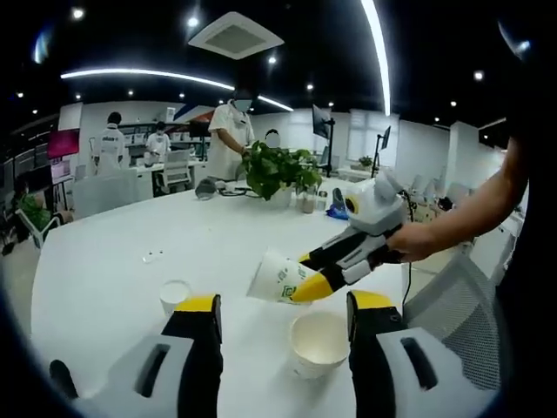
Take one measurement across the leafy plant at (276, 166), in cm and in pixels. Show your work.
Real size ≈ 31.4 cm
Edges: (246, 174), (313, 158)
Size in the image = √((313 - 246)² + (174 - 158)²) = 69 px
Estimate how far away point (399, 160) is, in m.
4.530
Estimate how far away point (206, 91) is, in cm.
430.4
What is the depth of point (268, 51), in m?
2.498
